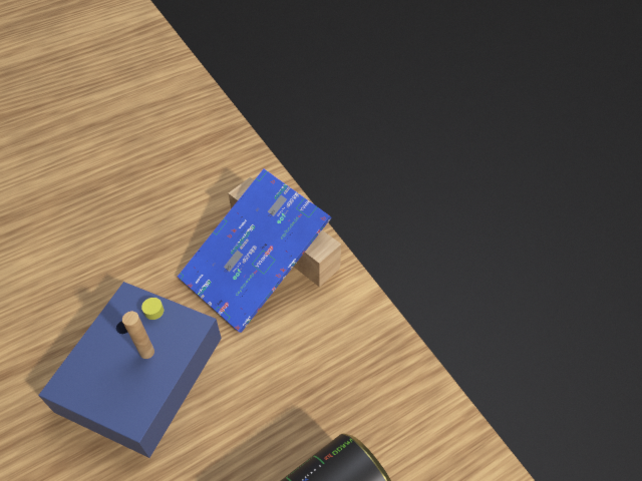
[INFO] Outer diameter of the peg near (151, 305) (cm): 1.9
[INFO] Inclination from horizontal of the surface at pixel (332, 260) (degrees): 89
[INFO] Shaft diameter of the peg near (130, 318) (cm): 1.4
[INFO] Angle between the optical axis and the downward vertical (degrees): 37
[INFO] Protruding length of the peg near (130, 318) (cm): 6.3
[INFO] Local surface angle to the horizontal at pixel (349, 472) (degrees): 2
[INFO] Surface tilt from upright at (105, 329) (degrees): 90
